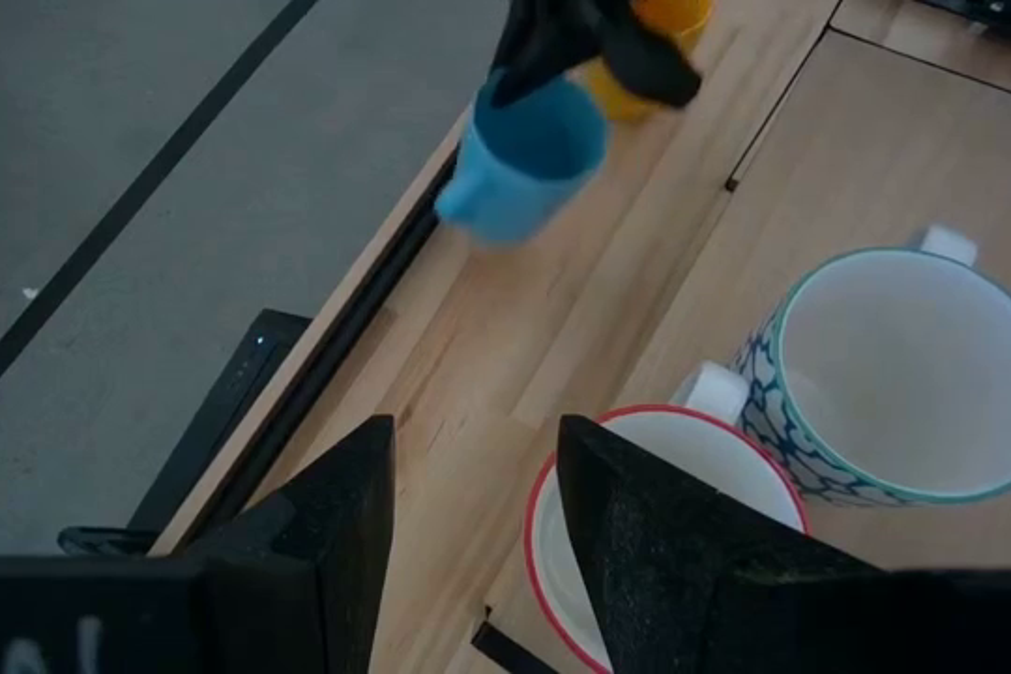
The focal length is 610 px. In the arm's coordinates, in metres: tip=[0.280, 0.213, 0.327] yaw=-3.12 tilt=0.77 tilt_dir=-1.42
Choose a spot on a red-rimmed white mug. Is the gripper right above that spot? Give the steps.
Red-rimmed white mug: pixel (704, 457)
Going straight down, the gripper lands at: (507, 568)
Offset right in the image ≈ 0.065 m
Offset up in the image ≈ 0.017 m
Image right, in the arm's axes = (cos(yaw), sin(yaw)) = (cos(-3.12), sin(-3.12)) = (-1.000, -0.022)
Image up, in the arm's axes = (-sin(yaw), cos(yaw)) = (0.022, -1.000)
Move = offset right * image right + offset up * image up = 0.065 * (-1.000, -0.022) + 0.017 * (0.022, -1.000) = (-0.065, -0.018) m
New position = tip + move = (0.280, 0.213) + (-0.065, -0.018) = (0.215, 0.195) m
Distance to move = sqrt((-0.065)^2 + (-0.018)^2) = 0.067 m
Lined up (within 0.02 m)? 0.067 >= 0.02, so no
